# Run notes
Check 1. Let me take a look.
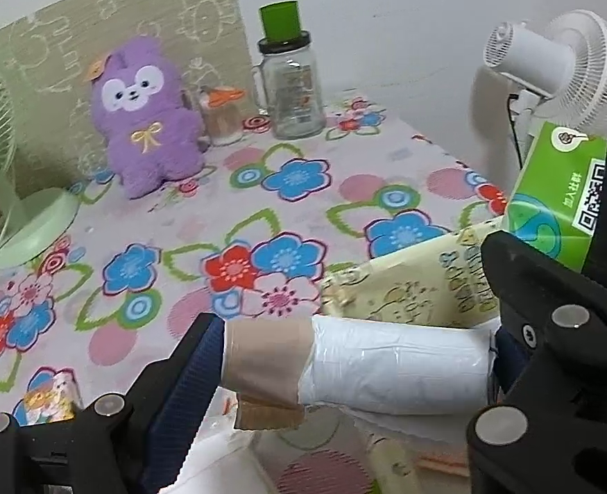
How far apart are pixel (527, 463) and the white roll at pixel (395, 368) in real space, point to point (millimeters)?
Straight line: 66mm.
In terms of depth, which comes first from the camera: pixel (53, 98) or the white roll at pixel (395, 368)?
The white roll at pixel (395, 368), it seems.
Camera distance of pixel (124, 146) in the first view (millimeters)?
It's roughly 530mm from the lens.
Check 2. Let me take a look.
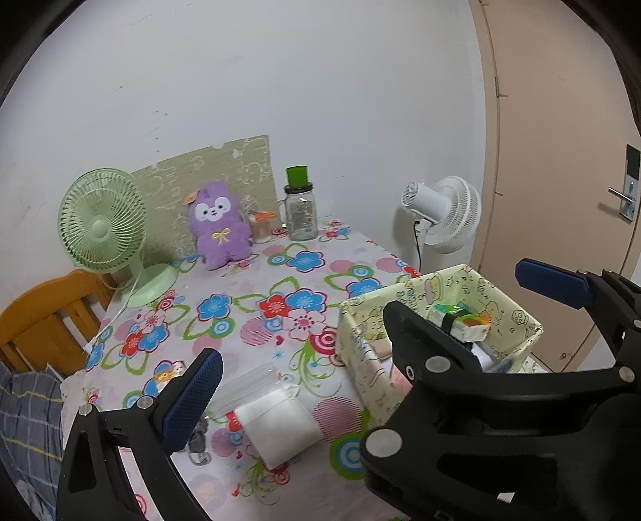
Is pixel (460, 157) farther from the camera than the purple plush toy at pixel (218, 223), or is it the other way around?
Pixel (460, 157) is further away.
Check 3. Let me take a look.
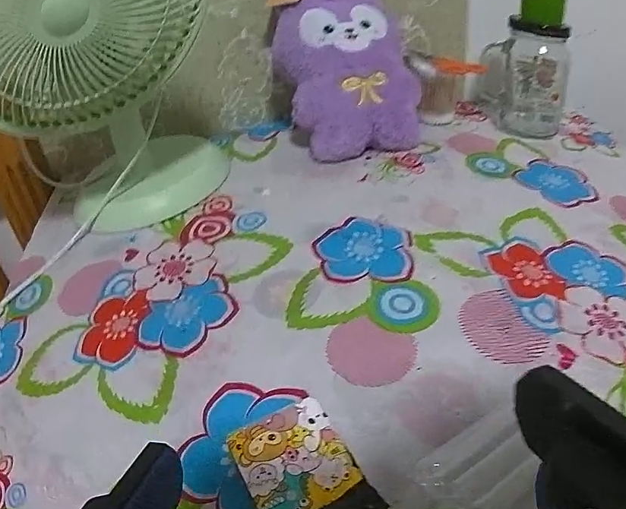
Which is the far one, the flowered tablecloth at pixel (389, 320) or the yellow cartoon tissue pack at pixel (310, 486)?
the flowered tablecloth
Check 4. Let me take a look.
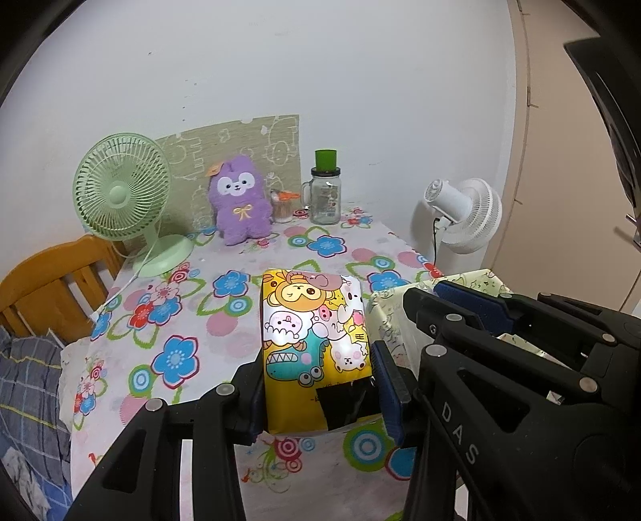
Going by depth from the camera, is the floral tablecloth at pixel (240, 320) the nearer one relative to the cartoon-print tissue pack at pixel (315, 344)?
No
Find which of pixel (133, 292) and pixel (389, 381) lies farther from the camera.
The farther one is pixel (133, 292).
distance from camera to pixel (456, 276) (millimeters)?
About 289mm.
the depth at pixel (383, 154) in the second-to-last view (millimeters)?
Its depth is about 488mm.
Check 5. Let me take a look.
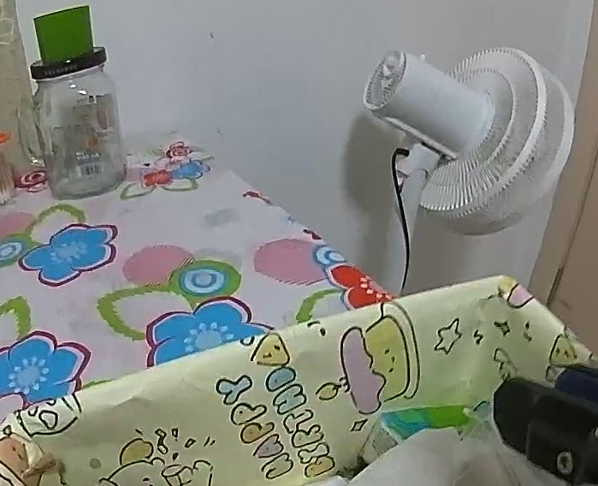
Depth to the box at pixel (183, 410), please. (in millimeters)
156mm or so.
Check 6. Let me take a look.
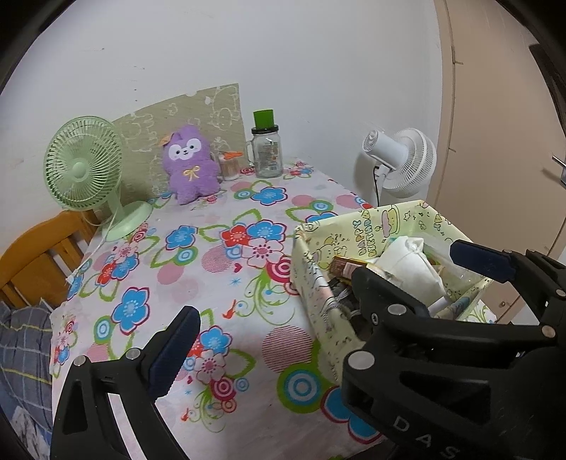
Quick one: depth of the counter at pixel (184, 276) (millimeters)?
Roughly 328mm.
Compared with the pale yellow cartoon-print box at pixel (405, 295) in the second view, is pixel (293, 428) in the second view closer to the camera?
Yes
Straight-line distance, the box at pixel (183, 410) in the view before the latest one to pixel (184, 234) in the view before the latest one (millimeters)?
My estimate is 283mm.
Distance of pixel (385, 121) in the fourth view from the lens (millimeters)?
648mm or so.
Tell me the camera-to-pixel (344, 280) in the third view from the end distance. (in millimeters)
125mm.
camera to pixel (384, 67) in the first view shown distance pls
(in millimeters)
Roughly 728mm from the viewpoint.
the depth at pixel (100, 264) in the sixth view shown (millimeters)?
Roughly 370mm.
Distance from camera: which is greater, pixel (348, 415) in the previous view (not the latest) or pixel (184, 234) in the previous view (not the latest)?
Farther: pixel (184, 234) in the previous view (not the latest)
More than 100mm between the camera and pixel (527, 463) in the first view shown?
No
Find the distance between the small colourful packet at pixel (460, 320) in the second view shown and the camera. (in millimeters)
Depth: 270mm.
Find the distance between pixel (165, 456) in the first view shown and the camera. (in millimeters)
Looks like 78mm.
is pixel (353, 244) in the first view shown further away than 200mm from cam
Yes
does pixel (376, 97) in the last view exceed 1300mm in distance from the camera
No
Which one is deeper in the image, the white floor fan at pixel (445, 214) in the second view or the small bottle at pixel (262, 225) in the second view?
It's the white floor fan.
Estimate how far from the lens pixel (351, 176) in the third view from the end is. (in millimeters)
Maybe 730mm.
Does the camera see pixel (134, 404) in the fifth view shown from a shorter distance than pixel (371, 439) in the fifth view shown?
Yes
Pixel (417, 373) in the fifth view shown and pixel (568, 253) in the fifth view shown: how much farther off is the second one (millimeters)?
Pixel (568, 253) in the fifth view shown is farther by 989mm.
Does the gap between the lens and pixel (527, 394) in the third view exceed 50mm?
Yes
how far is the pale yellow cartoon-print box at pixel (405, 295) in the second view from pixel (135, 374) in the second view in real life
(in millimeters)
441mm
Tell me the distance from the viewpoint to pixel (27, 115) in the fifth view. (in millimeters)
559mm or so.
